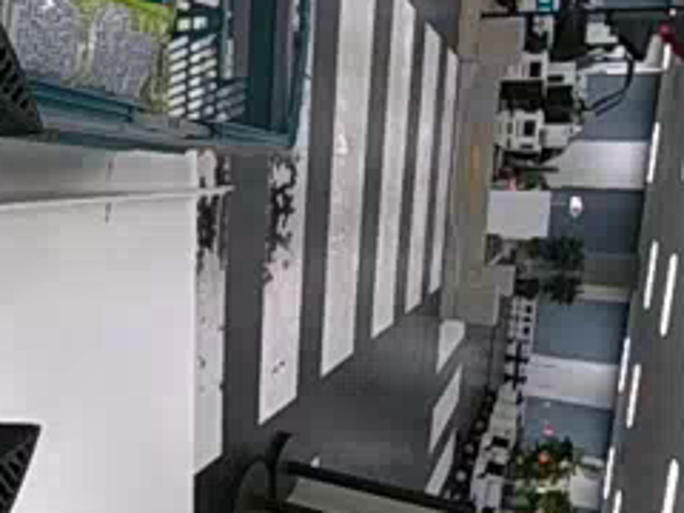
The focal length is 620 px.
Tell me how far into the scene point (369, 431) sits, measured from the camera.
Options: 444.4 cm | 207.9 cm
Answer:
444.4 cm
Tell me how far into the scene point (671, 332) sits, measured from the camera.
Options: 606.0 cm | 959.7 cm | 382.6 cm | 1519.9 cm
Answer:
959.7 cm
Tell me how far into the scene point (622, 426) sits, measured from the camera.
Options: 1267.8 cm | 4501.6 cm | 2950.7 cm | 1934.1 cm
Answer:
1267.8 cm
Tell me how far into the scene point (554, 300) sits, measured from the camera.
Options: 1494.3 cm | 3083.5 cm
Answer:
1494.3 cm
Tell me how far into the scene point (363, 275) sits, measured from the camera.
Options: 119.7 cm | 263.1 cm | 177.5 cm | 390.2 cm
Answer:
390.2 cm
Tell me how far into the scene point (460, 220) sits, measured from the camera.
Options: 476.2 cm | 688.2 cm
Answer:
688.2 cm
